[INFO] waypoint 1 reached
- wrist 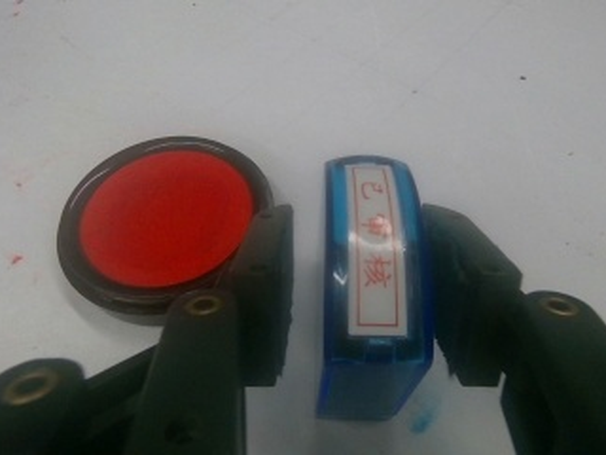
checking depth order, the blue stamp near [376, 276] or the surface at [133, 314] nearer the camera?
The blue stamp near [376, 276]
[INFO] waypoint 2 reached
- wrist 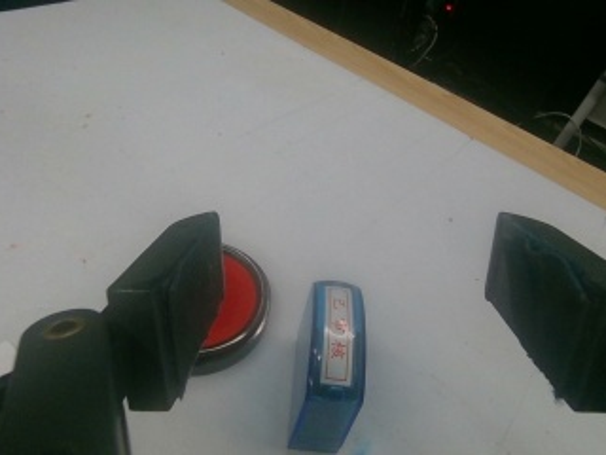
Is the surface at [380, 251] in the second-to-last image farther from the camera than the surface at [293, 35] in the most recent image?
No
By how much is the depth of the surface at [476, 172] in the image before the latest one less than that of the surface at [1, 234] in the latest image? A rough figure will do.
6 centimeters
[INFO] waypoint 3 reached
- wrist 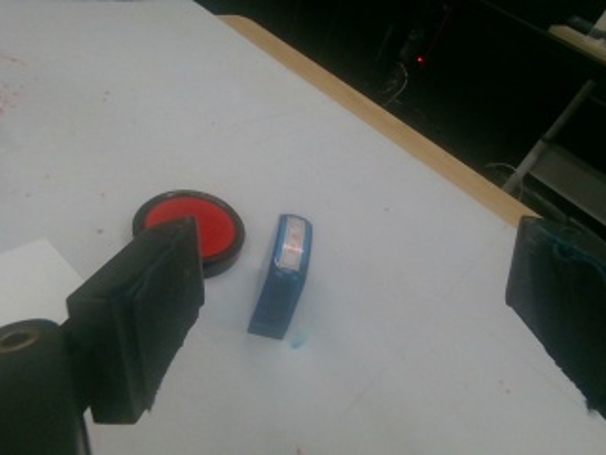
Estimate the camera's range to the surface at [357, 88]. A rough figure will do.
166 centimeters
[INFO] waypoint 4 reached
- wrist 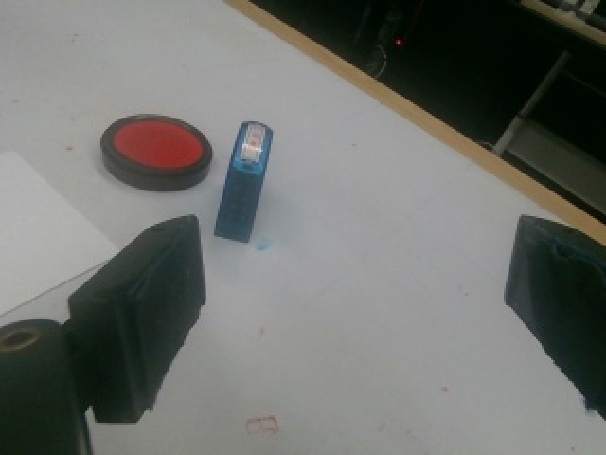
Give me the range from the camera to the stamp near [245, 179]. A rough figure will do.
22 centimeters
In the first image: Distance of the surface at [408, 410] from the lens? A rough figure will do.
11 centimeters
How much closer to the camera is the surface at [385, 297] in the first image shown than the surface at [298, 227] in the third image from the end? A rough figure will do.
18 centimeters
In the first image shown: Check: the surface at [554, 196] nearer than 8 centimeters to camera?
No
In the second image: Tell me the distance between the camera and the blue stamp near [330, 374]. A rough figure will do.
13 centimeters
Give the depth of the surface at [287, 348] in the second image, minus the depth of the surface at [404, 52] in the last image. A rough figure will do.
-165 centimeters
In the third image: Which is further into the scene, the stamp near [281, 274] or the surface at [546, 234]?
The stamp near [281, 274]
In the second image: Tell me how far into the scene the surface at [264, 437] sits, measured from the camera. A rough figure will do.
17 centimeters
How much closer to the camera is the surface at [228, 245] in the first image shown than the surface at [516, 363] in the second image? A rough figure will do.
8 centimeters
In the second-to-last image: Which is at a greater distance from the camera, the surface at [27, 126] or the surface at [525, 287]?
The surface at [27, 126]
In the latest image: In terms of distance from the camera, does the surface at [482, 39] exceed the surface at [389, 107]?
Yes
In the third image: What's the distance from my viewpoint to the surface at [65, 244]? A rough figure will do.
25 centimeters
